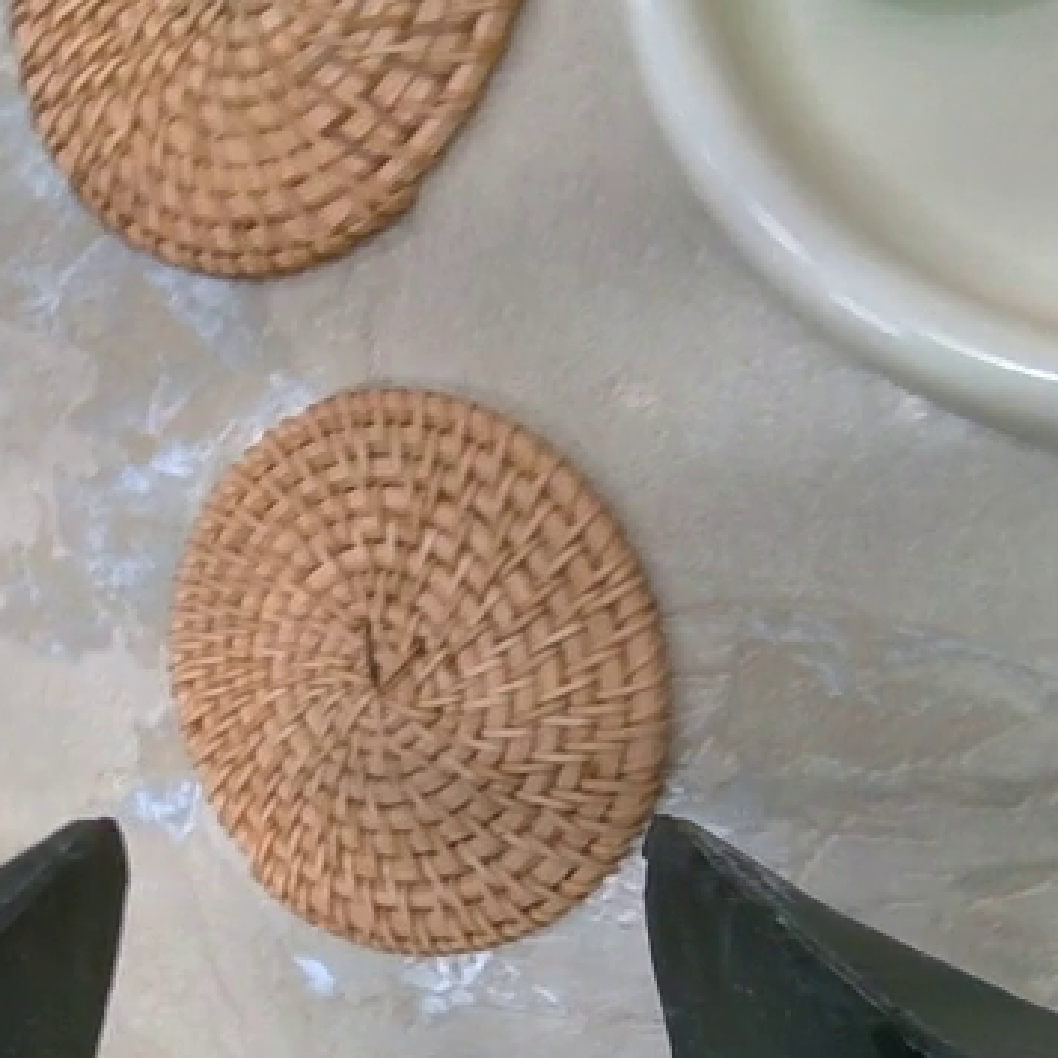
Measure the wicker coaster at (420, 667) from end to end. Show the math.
Real size ≈ 9.8 cm
Edge pixels: (294, 421), (545, 924)
Size in pixels = sqrt((545 - 294)^2 + (924 - 421)^2) = 562 px
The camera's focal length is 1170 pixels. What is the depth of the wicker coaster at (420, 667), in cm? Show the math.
Depth = focal length * real size / size in pixels = 1170 * 9.8 / 562 = 20.4 cm
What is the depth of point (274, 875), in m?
0.225
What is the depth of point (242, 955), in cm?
23.9
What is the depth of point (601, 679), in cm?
18.6
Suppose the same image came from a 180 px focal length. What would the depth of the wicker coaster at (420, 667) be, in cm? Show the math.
Depth = focal length * real size / size in pixels = 180 * 9.8 / 562 = 3.1 cm
